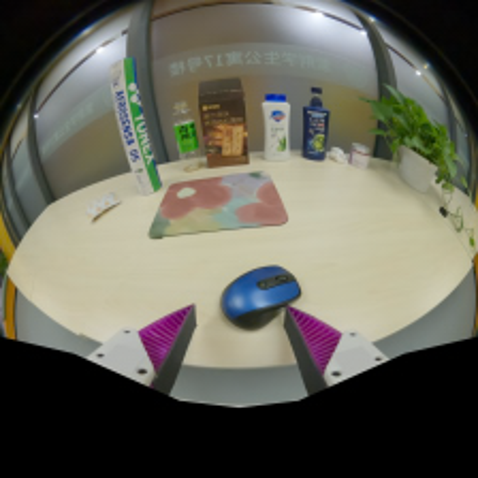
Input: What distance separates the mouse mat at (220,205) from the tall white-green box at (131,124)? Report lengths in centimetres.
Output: I'd say 28.5 centimetres.
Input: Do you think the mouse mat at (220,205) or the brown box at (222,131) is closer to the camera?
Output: the mouse mat
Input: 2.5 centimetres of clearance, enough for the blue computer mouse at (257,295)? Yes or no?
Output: No
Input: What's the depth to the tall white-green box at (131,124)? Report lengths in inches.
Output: Roughly 11.9 inches.
